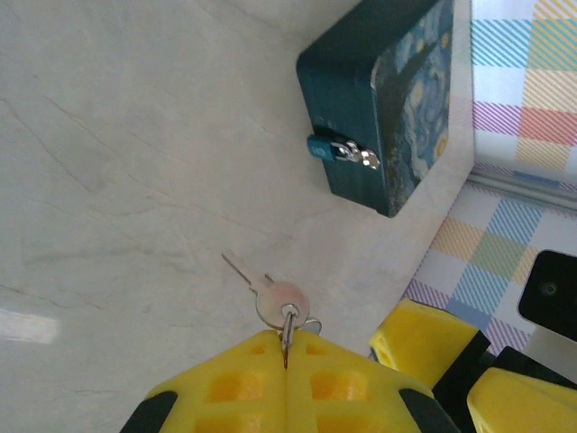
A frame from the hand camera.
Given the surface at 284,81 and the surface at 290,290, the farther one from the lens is the surface at 284,81.
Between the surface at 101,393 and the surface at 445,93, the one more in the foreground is the surface at 101,393.
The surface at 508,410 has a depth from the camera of 0.113m.
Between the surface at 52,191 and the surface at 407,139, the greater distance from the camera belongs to the surface at 407,139.
